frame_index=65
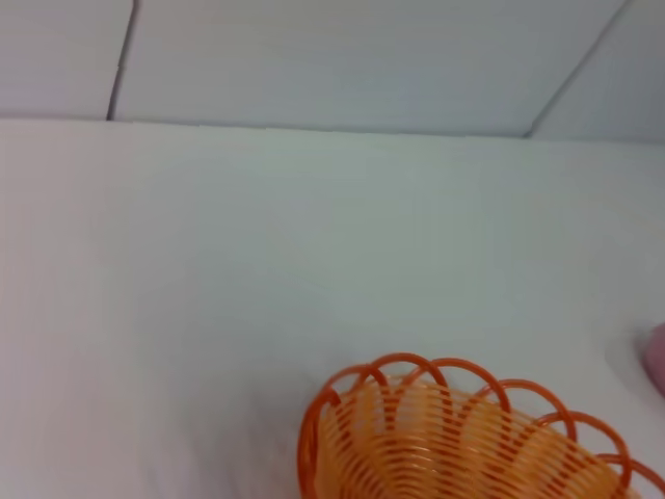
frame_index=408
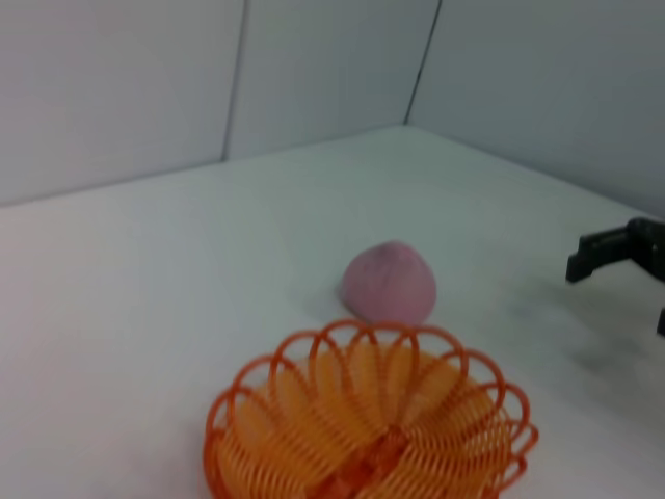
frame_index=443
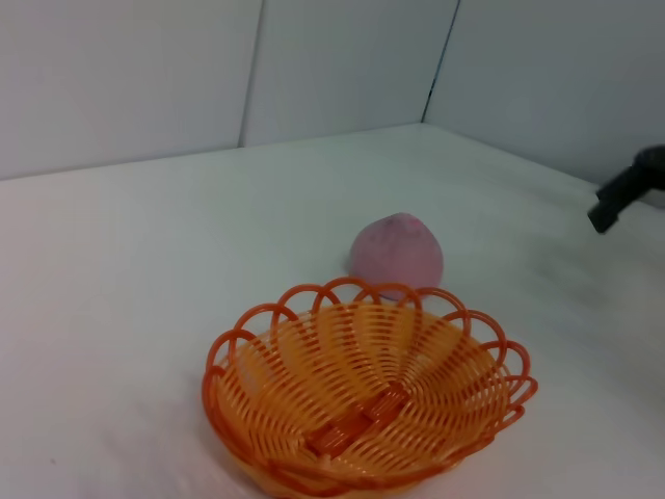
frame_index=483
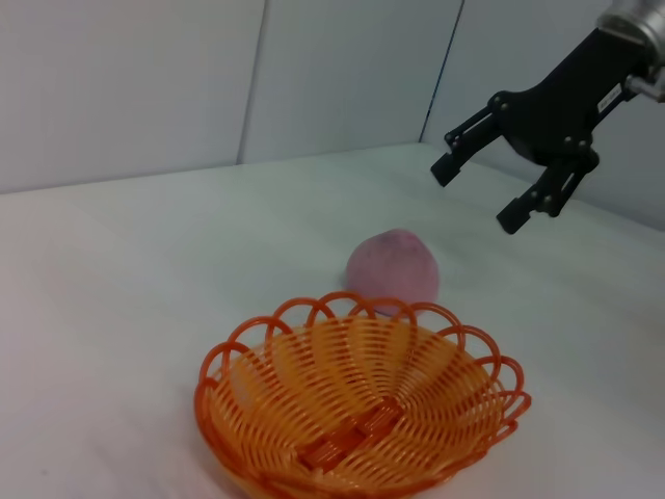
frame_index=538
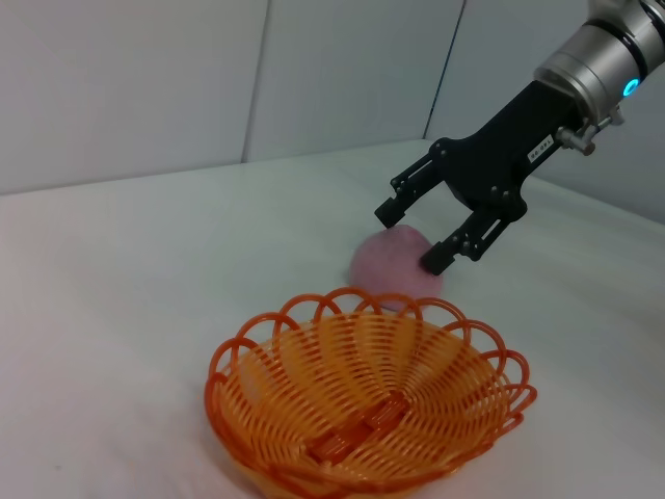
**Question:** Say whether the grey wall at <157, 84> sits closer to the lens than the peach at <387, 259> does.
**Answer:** No.

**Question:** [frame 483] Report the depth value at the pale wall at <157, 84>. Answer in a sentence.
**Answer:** I'd say 52.4 cm.

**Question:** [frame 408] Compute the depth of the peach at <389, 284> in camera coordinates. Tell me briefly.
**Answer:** About 40.7 cm from the camera.

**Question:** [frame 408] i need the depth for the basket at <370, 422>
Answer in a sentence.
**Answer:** The camera is 32.8 cm from the basket at <370, 422>.

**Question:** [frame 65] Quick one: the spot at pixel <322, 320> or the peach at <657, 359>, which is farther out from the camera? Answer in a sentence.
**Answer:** The peach at <657, 359> is farther.

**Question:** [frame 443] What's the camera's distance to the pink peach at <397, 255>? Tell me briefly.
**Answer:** Approximately 40.9 cm.

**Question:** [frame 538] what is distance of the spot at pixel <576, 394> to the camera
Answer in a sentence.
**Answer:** The camera is 38.5 cm from the spot at pixel <576, 394>.

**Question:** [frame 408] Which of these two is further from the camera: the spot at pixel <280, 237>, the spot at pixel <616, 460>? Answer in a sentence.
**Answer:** The spot at pixel <280, 237> is deeper.

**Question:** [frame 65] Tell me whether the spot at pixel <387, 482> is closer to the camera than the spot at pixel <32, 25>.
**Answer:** Yes.

